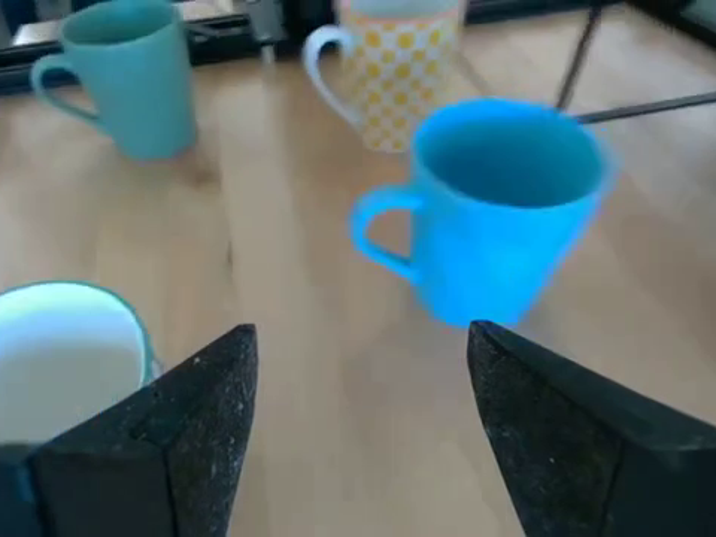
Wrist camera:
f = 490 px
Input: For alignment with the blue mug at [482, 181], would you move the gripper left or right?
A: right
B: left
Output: A
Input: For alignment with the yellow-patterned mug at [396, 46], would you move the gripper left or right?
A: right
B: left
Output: A
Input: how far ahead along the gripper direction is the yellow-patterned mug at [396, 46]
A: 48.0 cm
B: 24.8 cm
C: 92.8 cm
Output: B
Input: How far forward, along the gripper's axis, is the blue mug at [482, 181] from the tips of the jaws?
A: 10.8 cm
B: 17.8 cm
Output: B
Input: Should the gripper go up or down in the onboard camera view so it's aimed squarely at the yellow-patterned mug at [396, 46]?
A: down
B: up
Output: B
